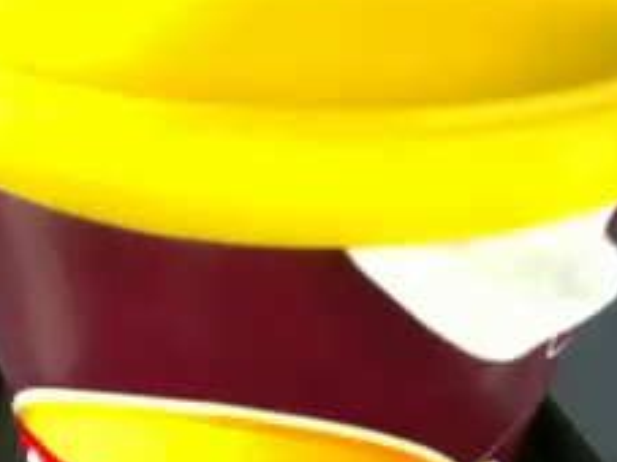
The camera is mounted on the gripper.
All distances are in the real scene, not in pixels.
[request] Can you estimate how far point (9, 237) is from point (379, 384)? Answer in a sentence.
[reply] Measured in 3D, the distance from point (379, 384) to point (9, 237) is 1.1 inches.
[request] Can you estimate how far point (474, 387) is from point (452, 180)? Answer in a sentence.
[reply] Measured in 3D, the distance from point (452, 180) to point (474, 387) is 0.8 inches.
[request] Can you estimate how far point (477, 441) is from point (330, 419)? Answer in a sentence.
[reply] Measured in 3D, the distance from point (330, 419) to point (477, 441) is 0.6 inches.
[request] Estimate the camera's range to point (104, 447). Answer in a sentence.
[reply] From the lens, point (104, 447) is about 2.7 inches away.
